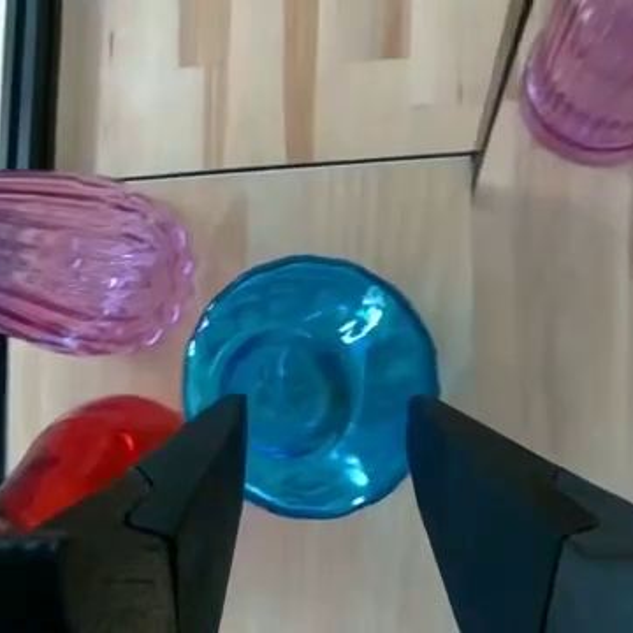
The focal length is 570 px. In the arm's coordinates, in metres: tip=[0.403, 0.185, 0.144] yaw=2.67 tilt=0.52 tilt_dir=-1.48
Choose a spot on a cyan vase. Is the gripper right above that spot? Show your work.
Cyan vase: pixel (313, 385)
Spot straight below the gripper: (353, 412)
Offset right in the image ≈ -0.009 m
Offset up in the image ≈ 0.006 m
Image right, in the arm's axes = (cos(yaw), sin(yaw)) = (cos(2.67), sin(2.67)) = (-0.891, 0.454)
Image up, in the arm's axes = (-sin(yaw), cos(yaw)) = (-0.454, -0.891)
Move = offset right × image right + offset up × image up = -0.009 × (-0.891, 0.454) + 0.006 × (-0.454, -0.891) = (0.005, -0.009) m
Goal = tip + move = (0.403, 0.185) + (0.005, -0.009) = (0.408, 0.176) m
Length of the move = √(0.005² + (-0.009)²) = 0.010 m
Lined up (within 0.02 m)? 0.010 < 0.02, so yes
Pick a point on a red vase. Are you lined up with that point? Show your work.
Red vase: pixel (78, 456)
Spot straight below the gripper: (353, 412)
Offset right in the image ≈ -0.091 m
Offset up in the image ≈ -0.017 m
Image right, in the arm's axes = (cos(yaw), sin(yaw)) = (cos(2.67), sin(2.67)) = (-0.891, 0.454)
Image up, in the arm's axes = (-sin(yaw), cos(yaw)) = (-0.454, -0.891)
Move = offset right × image right + offset up × image up = -0.091 × (-0.891, 0.454) + (-0.017) × (-0.454, -0.891) = (0.089, -0.026) m
Goal = tip + move = (0.403, 0.185) + (0.089, -0.026) = (0.492, 0.159) m
Length of the move = √(0.089² + (-0.026)²) = 0.093 m
Lined up (within 0.02 m)? 0.093 ≥ 0.02, so no
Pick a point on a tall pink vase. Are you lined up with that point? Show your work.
Tall pink vase: pixel (53, 264)
Spot straight below the gripper: (353, 412)
Offset right in the image ≈ -0.090 m
Offset up in the image ≈ 0.040 m
Image right, in the arm's axes = (cos(yaw), sin(yaw)) = (cos(2.67), sin(2.67)) = (-0.891, 0.454)
Image up, in the arm's axes = (-sin(yaw), cos(yaw)) = (-0.454, -0.891)
Move = offset right × image right + offset up × image up = -0.090 × (-0.891, 0.454) + 0.040 × (-0.454, -0.891) = (0.062, -0.076) m
Goal = tip + move = (0.403, 0.185) + (0.062, -0.076) = (0.465, 0.109) m
Length of the move = √(0.062² + (-0.076)²) = 0.098 m
Lined up (within 0.02 m)? 0.098 ≥ 0.02, so no
